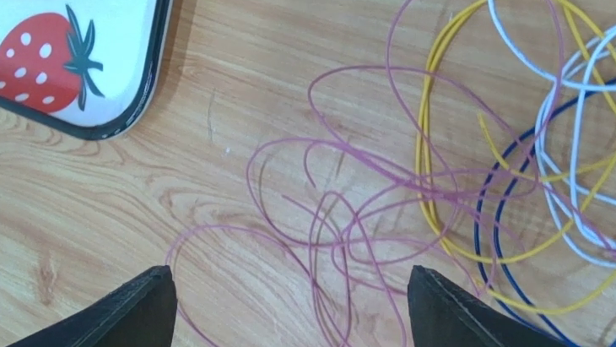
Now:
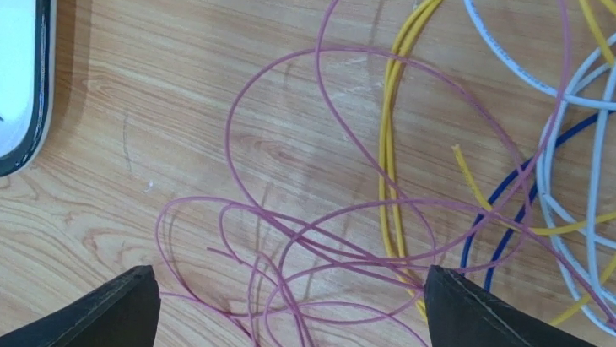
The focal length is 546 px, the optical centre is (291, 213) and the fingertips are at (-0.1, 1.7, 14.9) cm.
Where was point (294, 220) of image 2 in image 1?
[347, 179]
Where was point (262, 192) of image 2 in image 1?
[321, 156]
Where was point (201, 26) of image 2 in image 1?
[285, 28]
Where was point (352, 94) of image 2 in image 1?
[400, 81]
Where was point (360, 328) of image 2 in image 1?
[395, 267]
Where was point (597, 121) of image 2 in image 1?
[577, 100]
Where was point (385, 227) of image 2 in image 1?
[419, 184]
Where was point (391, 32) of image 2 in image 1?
[432, 36]
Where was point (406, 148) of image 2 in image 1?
[438, 122]
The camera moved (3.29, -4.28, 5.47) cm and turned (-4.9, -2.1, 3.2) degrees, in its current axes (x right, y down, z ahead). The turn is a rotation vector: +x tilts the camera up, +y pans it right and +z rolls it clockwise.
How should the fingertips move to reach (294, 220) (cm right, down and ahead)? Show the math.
In image 1: (347, 179)
Lens distortion: small
Without the rotation = (347, 179) rotated by (4.9, 2.1, -3.2) degrees = (365, 128)
Parallax in y = 128 - 220 = -92 px
Pixels from centre = 128 - 213 = -85 px
Depth = (focal length · move down - pixels from centre · move ahead) / parallax = (546 · (-4.28) - (-85) · 5.47) / (-92) = (-2336.88 - (-464.95)) / (-92) = -1871.93 / (-92) = 20.3 cm
Right of the camera = (x - centre x) · depth / focal length = (294 - 291) · 20.3 / 546 = 0.1 cm
Down from the camera = (y - centre y) · depth / focal length = (220 - 213) · 20.3 / 546 = 0.3 cm
From the fingertips = (right, down, depth) - fingertips = (0.1, 0.3, 20.3) - (-0.1, 1.7, 14.9) = (0.2, -1.4, 5.4) cm
If I closed now, would that point be between the fingertips? no
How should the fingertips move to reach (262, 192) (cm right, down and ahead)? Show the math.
In image 1: (321, 156)
Lens distortion: small
Without the rotation = (321, 156) rotated by (4.9, 2.1, -3.2) degrees = (337, 106)
Parallax in y = 106 - 192 = -86 px
Pixels from centre = 106 - 213 = -107 px
Depth = (focal length · move down - pixels from centre · move ahead) / parallax = (546 · (-4.28) - (-107) · 5.47) / (-86) = (-2336.88 - (-585.29)) / (-86) = -1751.59 / (-86) = 20.4 cm
Right of the camera = (x - centre x) · depth / focal length = (262 - 291) · 20.4 / 546 = -1.1 cm
Down from the camera = (y - centre y) · depth / focal length = (192 - 213) · 20.4 / 546 = -0.8 cm
From the fingertips = (right, down, depth) - fingertips = (-1.1, -0.8, 20.4) - (-0.1, 1.7, 14.9) = (-1.0, -2.5, 5.5) cm
If I closed now, would that point be between the fingertips? no
